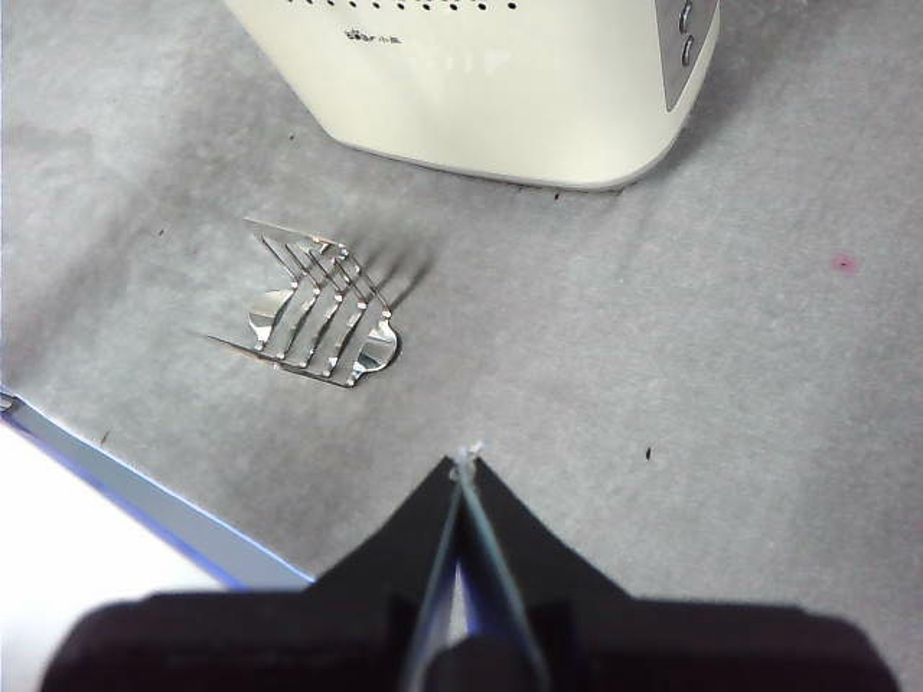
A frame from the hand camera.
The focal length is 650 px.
What direction, left or right, puts the gripper in line with the rack at (x=320, y=303)? -> left
What is the remaining forward travel for the fingers to reach the rack at (x=320, y=303)? Roughly is fine. Don't use digits. -> twenty-eight centimetres
